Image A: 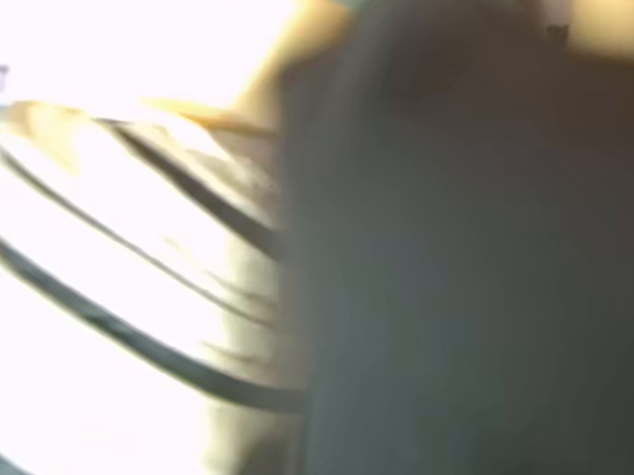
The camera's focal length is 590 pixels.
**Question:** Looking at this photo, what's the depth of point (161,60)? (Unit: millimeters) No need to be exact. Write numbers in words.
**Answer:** ninety-eight millimetres

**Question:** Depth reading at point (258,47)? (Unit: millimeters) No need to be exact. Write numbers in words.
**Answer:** ninety-six millimetres

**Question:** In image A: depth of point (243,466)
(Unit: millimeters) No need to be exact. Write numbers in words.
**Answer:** ninety-two millimetres

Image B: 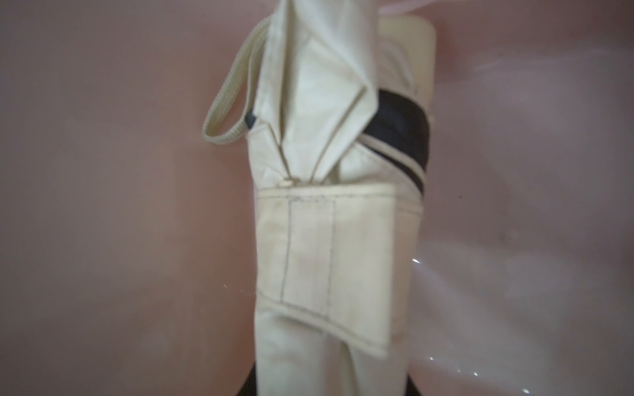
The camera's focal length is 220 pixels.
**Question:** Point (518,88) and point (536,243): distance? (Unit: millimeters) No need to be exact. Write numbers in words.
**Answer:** seventy-one millimetres

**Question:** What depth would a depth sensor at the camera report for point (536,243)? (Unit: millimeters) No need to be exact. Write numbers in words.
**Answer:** one hundred eleven millimetres

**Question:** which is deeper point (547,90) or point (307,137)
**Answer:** point (547,90)

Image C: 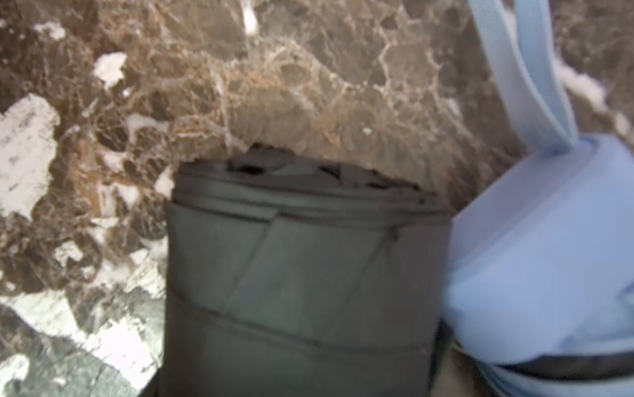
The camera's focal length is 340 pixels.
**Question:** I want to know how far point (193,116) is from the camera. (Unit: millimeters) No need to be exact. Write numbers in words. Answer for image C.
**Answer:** ninety-one millimetres

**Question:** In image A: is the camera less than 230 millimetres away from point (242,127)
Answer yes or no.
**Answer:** yes

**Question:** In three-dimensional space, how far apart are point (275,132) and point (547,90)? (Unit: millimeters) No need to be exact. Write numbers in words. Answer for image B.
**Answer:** one hundred twenty-four millimetres

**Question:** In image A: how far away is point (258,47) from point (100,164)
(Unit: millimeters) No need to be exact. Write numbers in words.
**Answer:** twenty-eight millimetres

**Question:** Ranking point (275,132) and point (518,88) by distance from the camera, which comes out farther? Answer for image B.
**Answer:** point (518,88)

